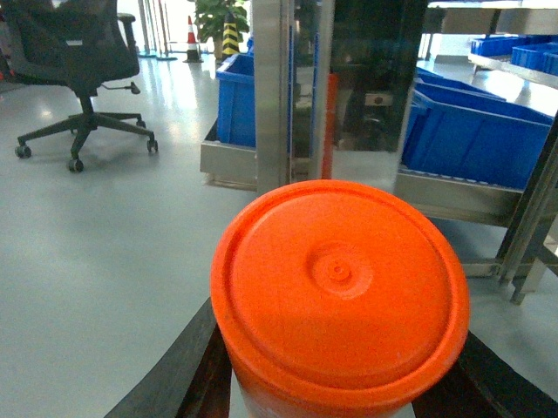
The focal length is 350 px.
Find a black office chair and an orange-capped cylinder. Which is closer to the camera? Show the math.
Black office chair: at (74, 61), depth ~ 141.0 cm
Orange-capped cylinder: at (340, 292), depth ~ 6.5 cm
Depths: 6.5 < 141.0
Closer: orange-capped cylinder
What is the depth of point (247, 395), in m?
0.070
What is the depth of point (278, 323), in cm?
6.3
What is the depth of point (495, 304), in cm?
91.1
